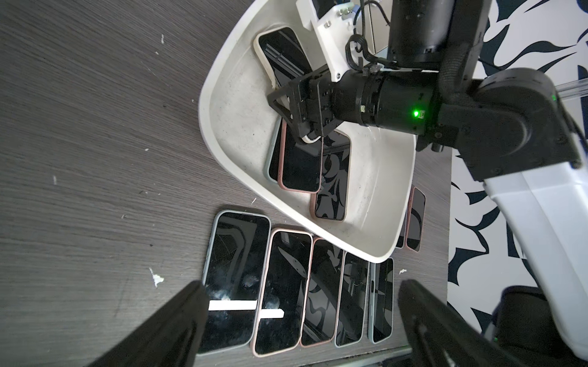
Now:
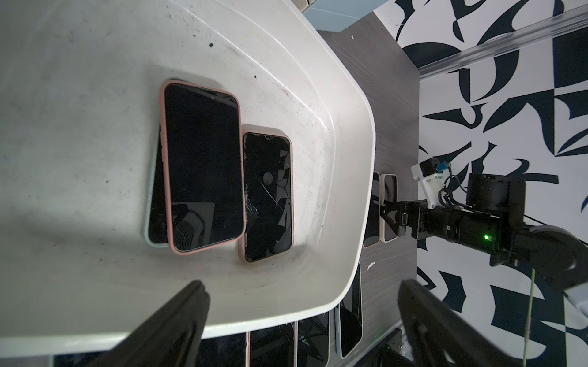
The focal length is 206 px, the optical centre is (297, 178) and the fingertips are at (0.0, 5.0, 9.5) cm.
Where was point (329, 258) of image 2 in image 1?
[371, 234]
